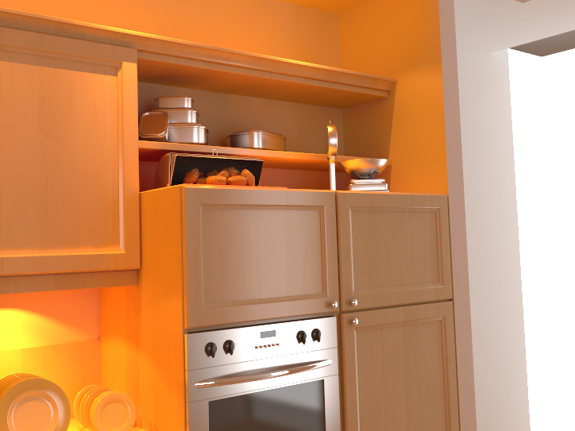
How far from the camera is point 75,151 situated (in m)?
2.15

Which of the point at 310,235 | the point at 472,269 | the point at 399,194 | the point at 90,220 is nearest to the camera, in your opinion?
the point at 90,220

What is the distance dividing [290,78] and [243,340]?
107 centimetres

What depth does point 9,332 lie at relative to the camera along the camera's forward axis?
231 centimetres

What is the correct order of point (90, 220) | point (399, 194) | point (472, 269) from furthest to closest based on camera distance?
point (472, 269) → point (399, 194) → point (90, 220)

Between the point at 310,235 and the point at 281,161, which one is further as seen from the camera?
the point at 281,161

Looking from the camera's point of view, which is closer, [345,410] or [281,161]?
[345,410]

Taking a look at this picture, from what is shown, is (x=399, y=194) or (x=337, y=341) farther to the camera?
(x=399, y=194)

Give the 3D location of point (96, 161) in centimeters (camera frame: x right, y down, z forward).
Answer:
(-59, -17, 218)

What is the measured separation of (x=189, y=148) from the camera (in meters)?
2.41

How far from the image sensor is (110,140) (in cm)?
222

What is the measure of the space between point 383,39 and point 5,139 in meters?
1.71

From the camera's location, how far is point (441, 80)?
9.23 ft

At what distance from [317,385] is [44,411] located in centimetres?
84

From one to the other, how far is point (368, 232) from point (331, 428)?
0.68 metres

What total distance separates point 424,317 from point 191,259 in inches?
40.7

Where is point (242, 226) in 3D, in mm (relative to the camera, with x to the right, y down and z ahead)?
(-138, 34, 2183)

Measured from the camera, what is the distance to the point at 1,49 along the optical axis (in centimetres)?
202

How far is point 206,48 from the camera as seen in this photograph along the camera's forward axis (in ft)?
7.97

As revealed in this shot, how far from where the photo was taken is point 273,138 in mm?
2751

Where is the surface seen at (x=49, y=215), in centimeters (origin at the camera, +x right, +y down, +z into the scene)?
(-70, 0, 209)

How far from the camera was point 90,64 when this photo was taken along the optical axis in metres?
2.19

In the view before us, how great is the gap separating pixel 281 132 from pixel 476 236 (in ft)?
4.63
